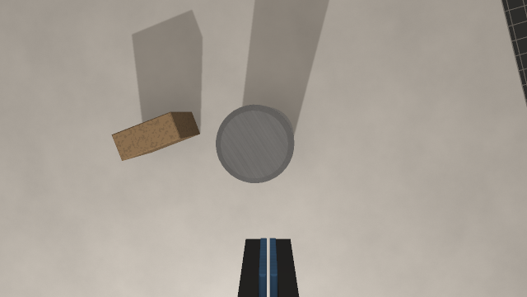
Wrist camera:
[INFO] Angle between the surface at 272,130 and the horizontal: 0°
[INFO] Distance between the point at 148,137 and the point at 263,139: 0.11 meters
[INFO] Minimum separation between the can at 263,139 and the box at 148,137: 0.04 meters
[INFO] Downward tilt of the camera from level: 84°
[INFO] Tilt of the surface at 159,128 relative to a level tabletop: 0°
